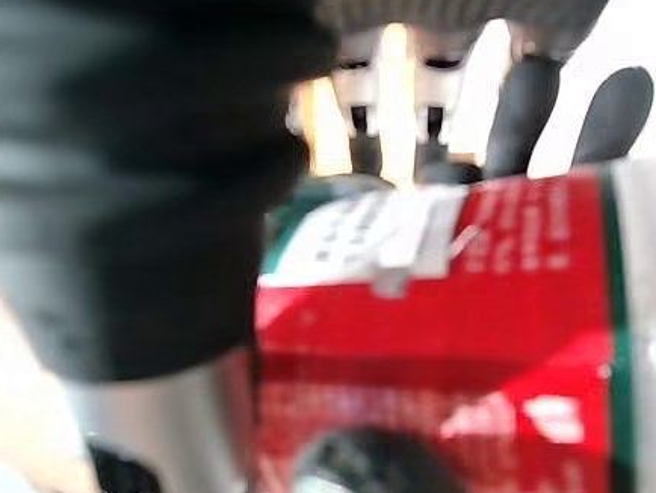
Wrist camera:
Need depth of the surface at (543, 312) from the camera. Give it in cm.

Close to 6.8 centimeters.

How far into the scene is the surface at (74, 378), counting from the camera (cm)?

6.7 centimeters, roughly.

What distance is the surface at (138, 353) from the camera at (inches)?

Somewhere near 2.6 inches.

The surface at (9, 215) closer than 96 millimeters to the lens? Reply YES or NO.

YES.

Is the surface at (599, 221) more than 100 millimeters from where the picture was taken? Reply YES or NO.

NO.

